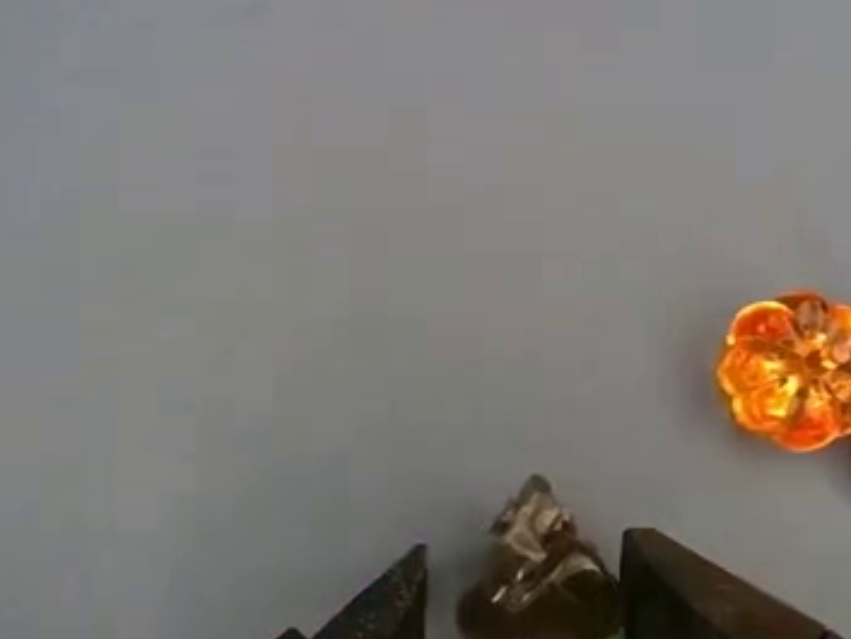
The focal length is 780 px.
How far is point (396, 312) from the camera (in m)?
0.116
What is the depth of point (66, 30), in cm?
11.4
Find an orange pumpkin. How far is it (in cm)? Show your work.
Location: (799, 367)
Opposite edges: (773, 439), (825, 299)
Apparent size = sqrt((825 - 773)^2 + (439 - 299)^2) = 149 px
Physical size: about 2.3 cm
Depth = focal length * physical size / apparent size = 780 * 2.3 / 149 = 12.0 cm
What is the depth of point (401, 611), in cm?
8.1
